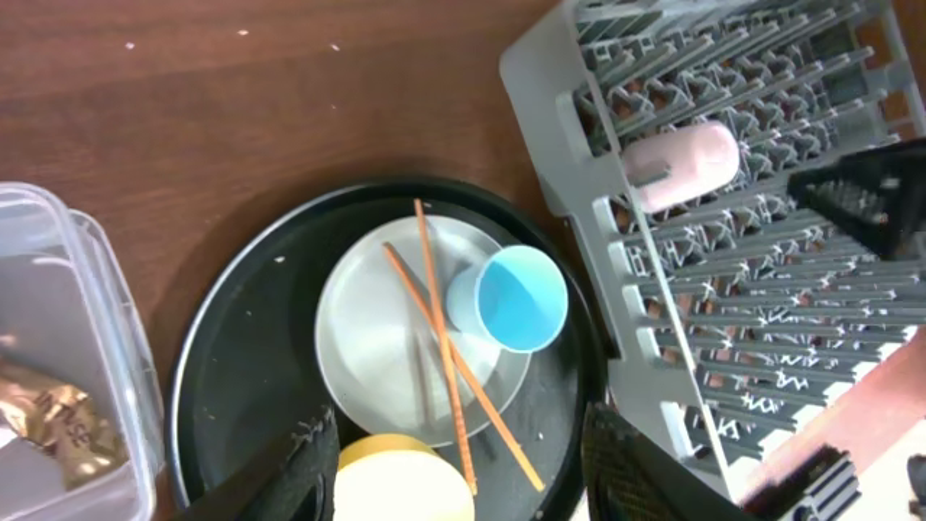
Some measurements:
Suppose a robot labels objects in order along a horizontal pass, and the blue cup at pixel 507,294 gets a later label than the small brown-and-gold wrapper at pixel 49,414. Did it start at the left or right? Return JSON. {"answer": "left"}
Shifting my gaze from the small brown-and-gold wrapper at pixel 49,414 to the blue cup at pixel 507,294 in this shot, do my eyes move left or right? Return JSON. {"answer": "right"}
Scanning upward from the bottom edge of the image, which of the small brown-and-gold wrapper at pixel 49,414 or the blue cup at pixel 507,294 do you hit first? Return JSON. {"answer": "the small brown-and-gold wrapper"}
